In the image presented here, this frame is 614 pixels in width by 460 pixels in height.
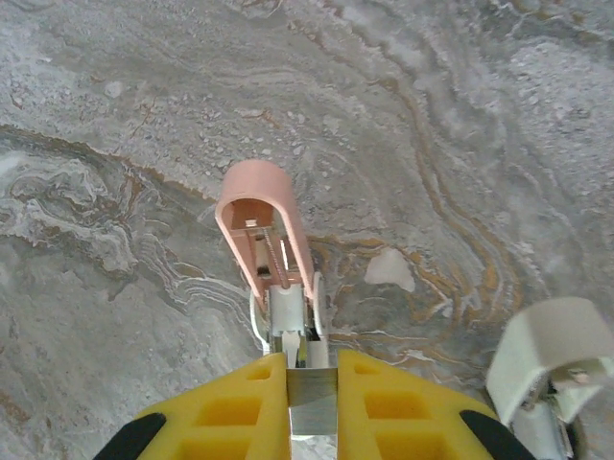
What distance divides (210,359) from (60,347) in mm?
78

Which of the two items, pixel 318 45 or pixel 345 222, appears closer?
pixel 345 222

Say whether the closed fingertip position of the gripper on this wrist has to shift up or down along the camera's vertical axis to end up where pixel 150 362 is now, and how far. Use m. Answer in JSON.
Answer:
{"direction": "down", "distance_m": 0.026}

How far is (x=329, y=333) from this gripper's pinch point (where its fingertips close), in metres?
0.07

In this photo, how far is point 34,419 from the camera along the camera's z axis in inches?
6.93

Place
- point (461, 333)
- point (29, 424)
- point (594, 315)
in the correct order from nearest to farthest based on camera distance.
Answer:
1. point (594, 315)
2. point (461, 333)
3. point (29, 424)

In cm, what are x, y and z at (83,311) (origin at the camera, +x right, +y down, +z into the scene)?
(-11.1, 4.0, 18.3)

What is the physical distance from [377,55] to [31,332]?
0.730 ft

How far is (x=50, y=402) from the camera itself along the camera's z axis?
0.18 m

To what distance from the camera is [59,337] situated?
183 millimetres

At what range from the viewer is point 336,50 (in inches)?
7.53

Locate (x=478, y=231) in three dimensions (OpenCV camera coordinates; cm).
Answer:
(7.4, 0.0, 16.2)

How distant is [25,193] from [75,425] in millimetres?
125

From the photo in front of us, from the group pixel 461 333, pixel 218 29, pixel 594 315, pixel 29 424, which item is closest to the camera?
pixel 594 315

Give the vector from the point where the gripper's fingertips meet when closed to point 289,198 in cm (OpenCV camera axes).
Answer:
(-0.7, -4.5, 1.8)

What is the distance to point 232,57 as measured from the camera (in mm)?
200

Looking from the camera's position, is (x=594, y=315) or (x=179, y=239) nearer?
(x=594, y=315)

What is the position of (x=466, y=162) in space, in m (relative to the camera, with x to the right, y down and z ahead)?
(0.072, -0.031, 0.169)

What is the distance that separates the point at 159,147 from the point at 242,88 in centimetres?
5.3

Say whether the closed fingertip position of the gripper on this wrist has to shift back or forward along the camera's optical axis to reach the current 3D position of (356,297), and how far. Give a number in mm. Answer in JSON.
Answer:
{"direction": "forward", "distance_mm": 71}

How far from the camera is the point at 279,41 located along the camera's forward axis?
0.649ft

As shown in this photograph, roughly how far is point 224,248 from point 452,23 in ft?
0.52

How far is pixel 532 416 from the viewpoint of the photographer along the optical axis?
126 millimetres

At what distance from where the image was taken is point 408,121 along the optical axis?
0.582 feet

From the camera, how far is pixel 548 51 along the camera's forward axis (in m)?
0.17

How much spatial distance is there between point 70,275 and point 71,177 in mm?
53

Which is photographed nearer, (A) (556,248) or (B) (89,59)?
(A) (556,248)
